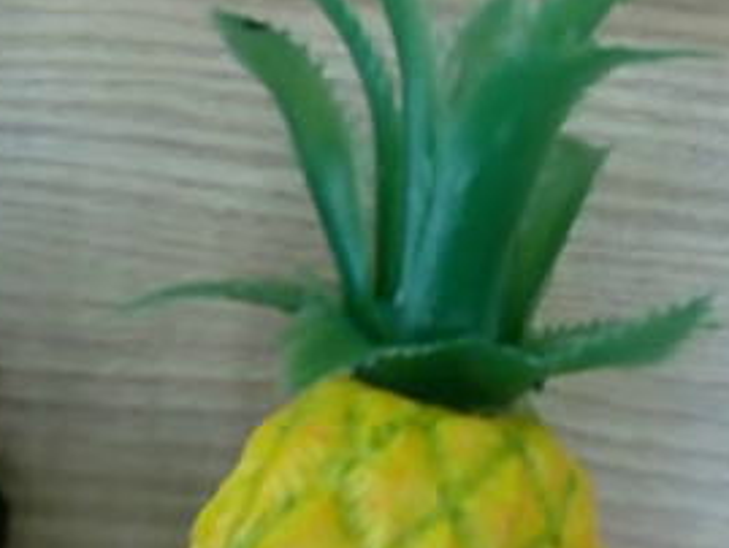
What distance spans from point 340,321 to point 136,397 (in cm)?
5.6

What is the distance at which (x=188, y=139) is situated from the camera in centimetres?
18.4

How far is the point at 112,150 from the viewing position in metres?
0.18

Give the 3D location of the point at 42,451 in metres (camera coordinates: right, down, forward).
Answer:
(-0.054, 0.030, 0.177)

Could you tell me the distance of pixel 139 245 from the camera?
18.2cm

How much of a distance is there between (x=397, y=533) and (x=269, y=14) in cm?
10.2

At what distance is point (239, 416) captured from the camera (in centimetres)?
17.6

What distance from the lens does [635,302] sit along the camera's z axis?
174mm

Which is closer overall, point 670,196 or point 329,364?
point 329,364

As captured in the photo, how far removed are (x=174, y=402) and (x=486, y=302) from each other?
6.8 centimetres

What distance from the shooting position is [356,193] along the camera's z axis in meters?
0.14

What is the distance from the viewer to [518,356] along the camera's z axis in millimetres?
125

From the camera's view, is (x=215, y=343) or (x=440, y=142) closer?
(x=440, y=142)

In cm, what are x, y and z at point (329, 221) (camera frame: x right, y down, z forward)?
(-0.4, -0.7, 13.8)

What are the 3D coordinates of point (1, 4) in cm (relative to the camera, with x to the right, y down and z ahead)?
(-6.2, -4.6, 19.0)

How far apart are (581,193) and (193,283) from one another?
0.07m

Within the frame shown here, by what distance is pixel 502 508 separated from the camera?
11.9 centimetres

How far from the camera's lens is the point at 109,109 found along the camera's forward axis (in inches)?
7.32

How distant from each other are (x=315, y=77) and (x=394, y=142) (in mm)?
13

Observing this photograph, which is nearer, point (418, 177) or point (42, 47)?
point (418, 177)

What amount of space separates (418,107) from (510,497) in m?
0.05
